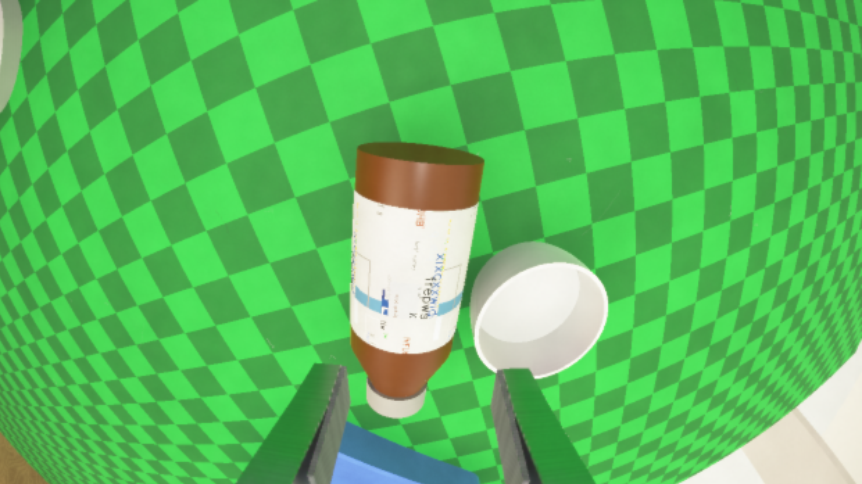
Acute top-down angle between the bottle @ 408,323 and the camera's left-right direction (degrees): 83
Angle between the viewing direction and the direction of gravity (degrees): 23
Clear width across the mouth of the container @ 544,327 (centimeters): 6.0
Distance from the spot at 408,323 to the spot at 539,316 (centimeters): 8.3
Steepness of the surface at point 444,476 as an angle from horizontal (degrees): 90
